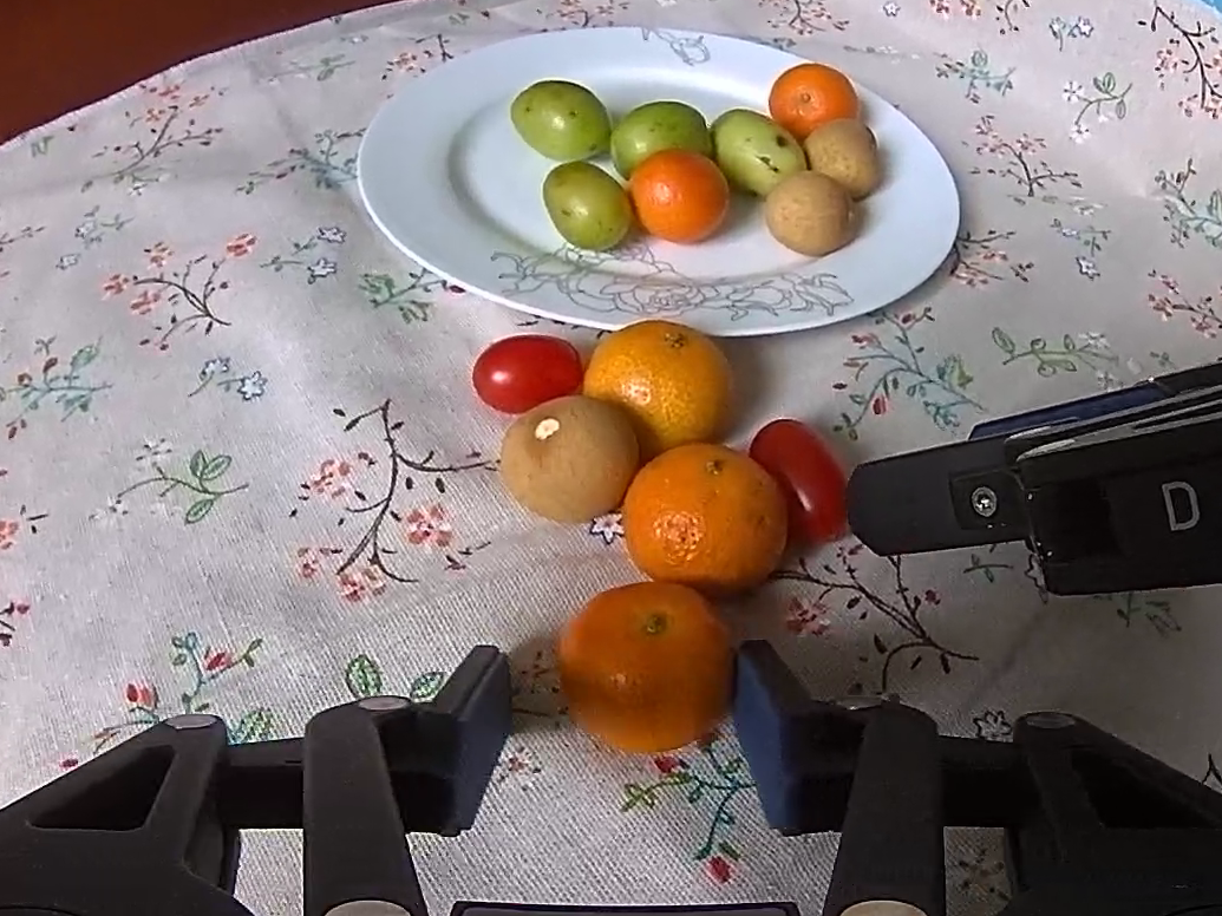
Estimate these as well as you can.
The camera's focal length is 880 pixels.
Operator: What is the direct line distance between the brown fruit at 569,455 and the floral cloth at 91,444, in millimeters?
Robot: 133
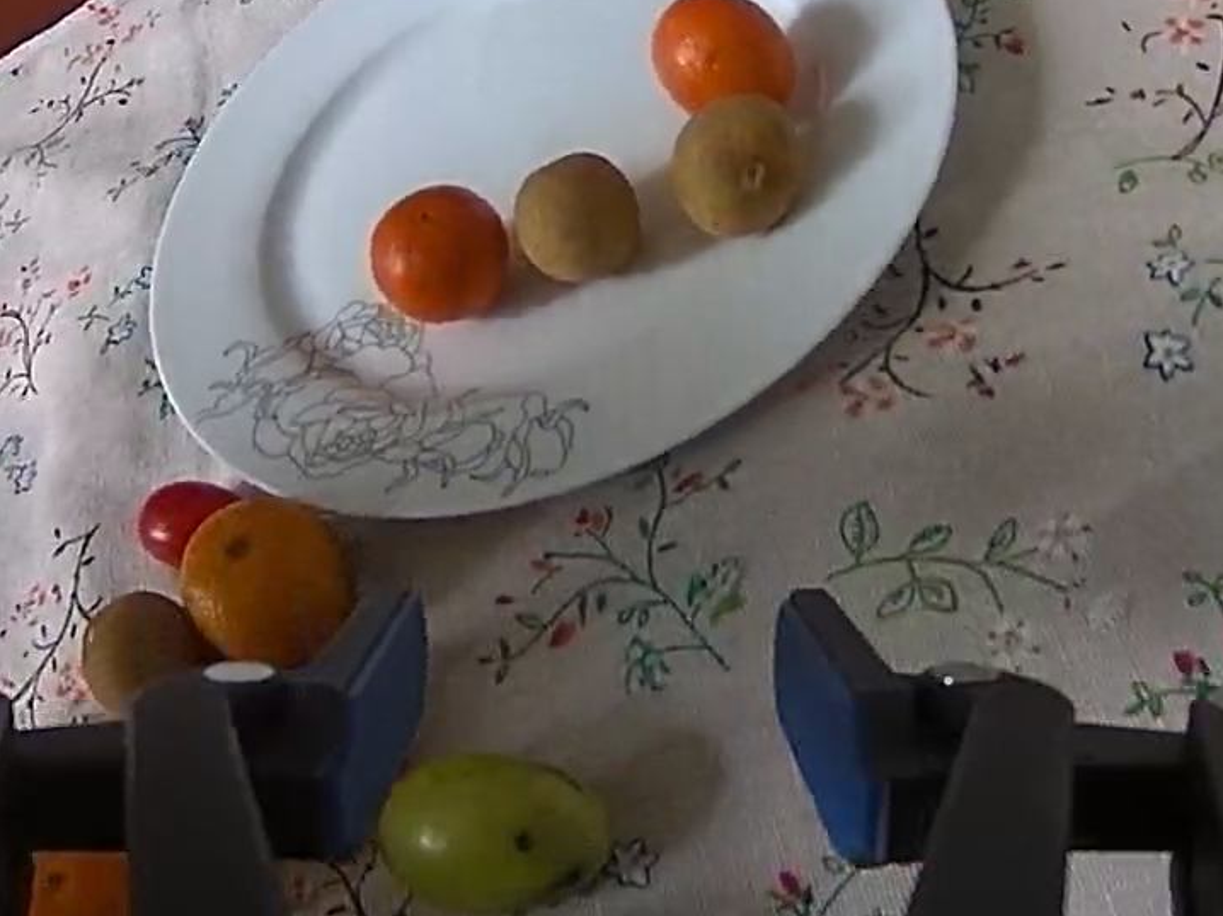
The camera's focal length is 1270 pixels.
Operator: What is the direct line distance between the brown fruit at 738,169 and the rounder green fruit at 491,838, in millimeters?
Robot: 135
